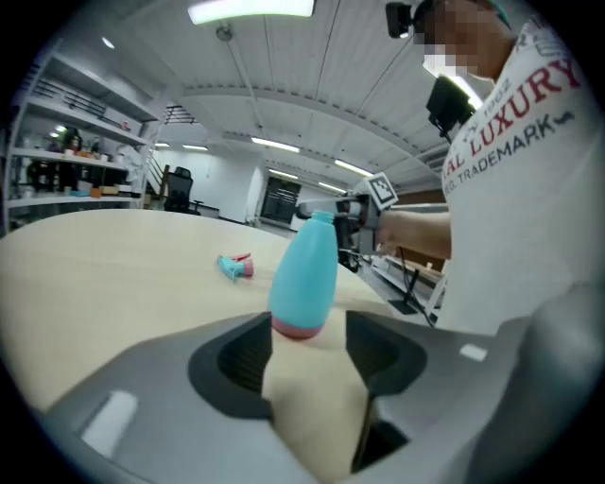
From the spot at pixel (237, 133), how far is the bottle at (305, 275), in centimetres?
Roughly 526.7cm
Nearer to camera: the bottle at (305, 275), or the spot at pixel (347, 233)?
The bottle at (305, 275)
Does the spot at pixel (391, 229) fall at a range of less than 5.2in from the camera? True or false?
False
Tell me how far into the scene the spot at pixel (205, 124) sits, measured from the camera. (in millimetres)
Roughly 2719mm
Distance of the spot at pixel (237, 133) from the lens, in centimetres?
Roughly 356.1cm
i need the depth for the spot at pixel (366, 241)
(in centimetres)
Roughly 25.6cm
